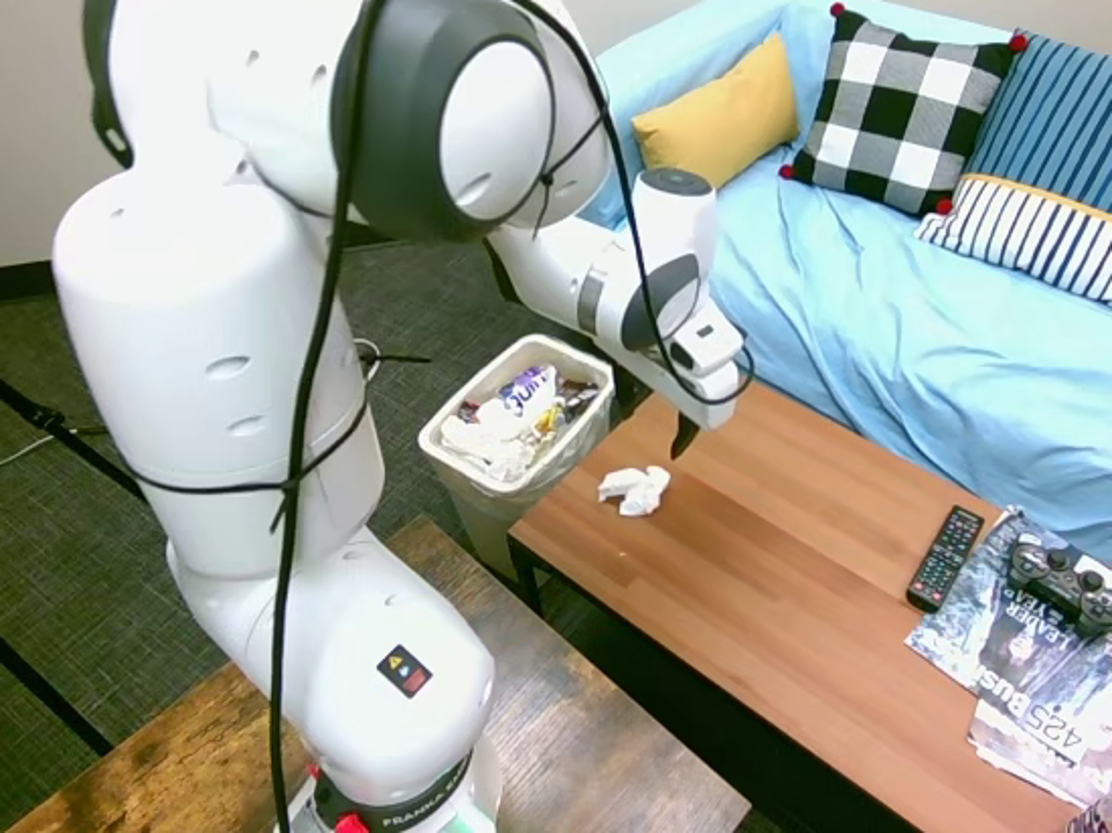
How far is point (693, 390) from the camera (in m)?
0.845
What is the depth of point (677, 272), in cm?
71.0
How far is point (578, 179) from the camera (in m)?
0.501
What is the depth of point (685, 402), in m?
0.866
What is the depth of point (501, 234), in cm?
66.8
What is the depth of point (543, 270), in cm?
72.2
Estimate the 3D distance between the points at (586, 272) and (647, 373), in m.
0.219
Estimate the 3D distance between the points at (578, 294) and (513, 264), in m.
0.067
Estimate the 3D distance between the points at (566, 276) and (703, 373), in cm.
18.2
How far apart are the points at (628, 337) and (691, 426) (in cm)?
23.1
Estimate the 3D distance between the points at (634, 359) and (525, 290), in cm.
20.2
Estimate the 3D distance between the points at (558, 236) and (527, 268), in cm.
4.0
